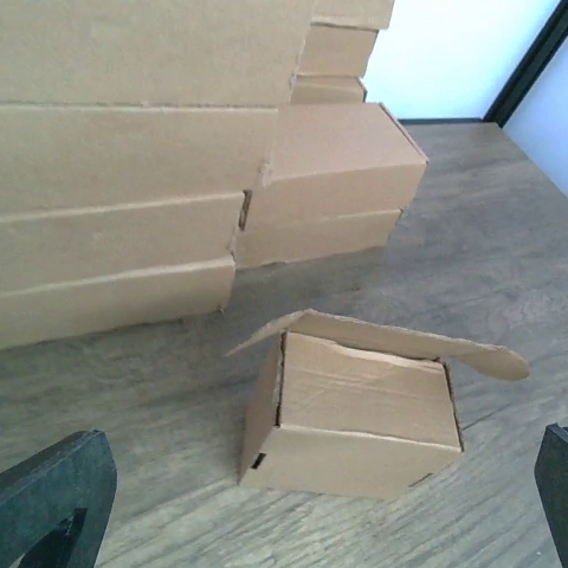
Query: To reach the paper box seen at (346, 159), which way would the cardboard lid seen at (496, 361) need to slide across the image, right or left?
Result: Left
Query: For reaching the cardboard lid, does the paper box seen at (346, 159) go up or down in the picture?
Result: Down
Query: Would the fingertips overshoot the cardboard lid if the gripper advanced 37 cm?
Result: Yes
